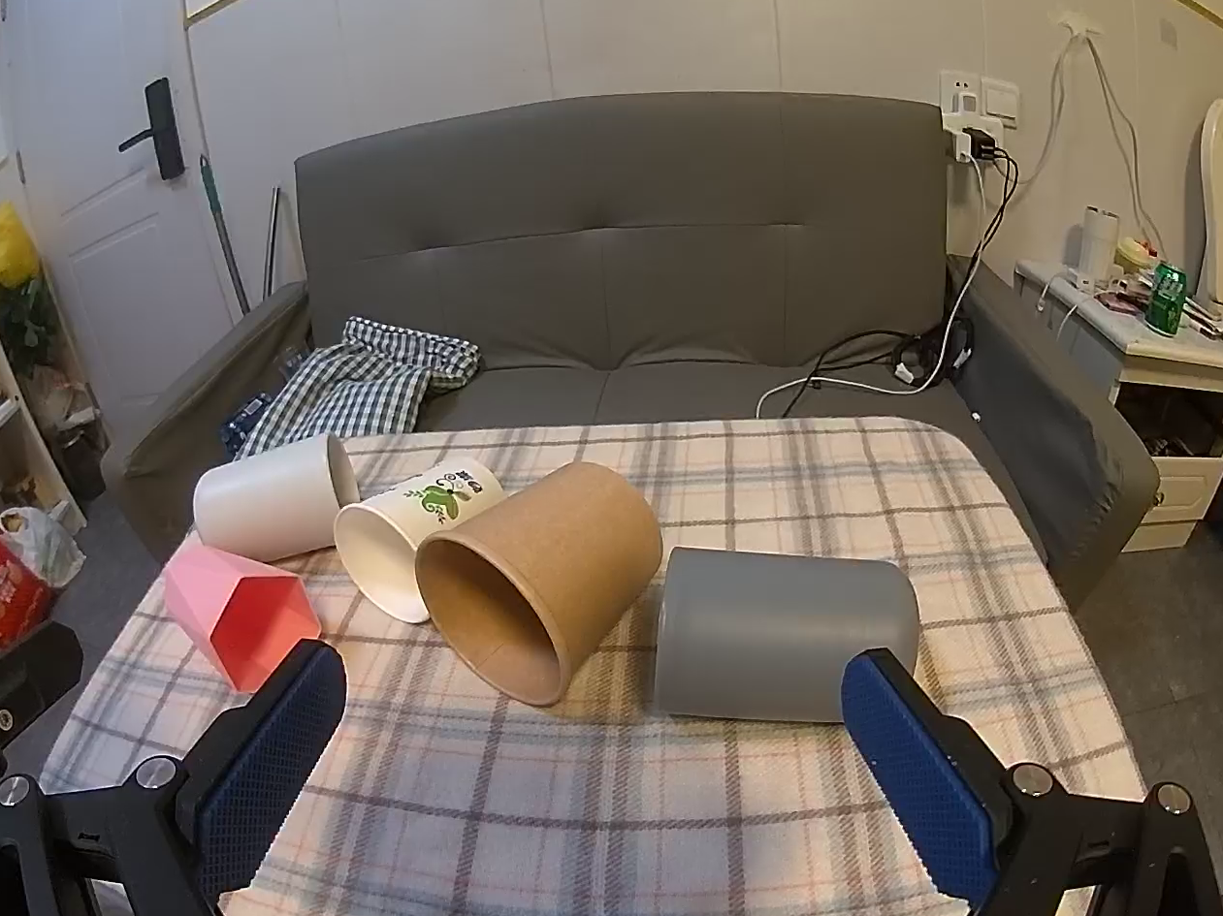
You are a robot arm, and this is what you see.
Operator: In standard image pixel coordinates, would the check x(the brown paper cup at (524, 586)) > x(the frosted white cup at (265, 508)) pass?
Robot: yes
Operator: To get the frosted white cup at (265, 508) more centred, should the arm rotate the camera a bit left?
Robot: yes
